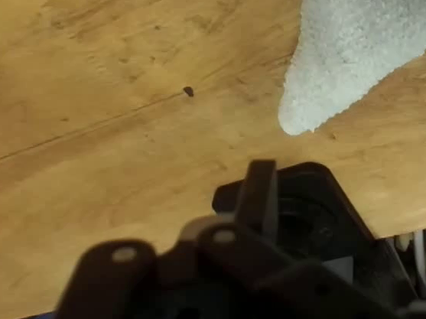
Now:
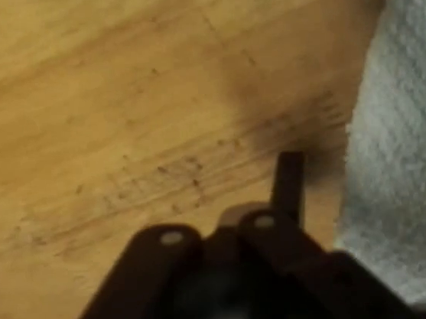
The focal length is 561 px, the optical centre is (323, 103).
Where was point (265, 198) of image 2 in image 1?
out of view
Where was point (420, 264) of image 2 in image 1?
[363, 0]
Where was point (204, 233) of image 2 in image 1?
[197, 9]
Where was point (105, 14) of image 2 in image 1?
out of view
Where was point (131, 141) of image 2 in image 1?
out of view
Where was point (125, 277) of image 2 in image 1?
on the gripper
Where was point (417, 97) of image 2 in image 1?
out of view
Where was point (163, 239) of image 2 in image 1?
on the gripper
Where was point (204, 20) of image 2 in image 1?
out of view
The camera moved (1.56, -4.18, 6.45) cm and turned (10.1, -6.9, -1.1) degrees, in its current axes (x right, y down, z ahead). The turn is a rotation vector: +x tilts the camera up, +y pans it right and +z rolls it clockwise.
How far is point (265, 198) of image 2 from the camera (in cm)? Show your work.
Match in image 1: out of view, so can't triangulate
Depth by eye ≈ 17.6 cm
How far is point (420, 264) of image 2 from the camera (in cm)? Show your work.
Match in image 1: (363, 0)
Lens distortion: small
Without the rotation = (363, 0) rotated by (-10.1, 6.9, 1.1) degrees = (432, 101)
Parallax in y = 101 − 264 = -163 px
Pixels from centre = 101 − 103 = -2 px
Depth = (focal length × move down − pixels from centre × move ahead) / parallax = (561 × (-4.18) − (-2) × 6.45) / (-163) = (-2344.98 − (-12.9)) / (-163) = -2332.08 / (-163) = 14.3 cm
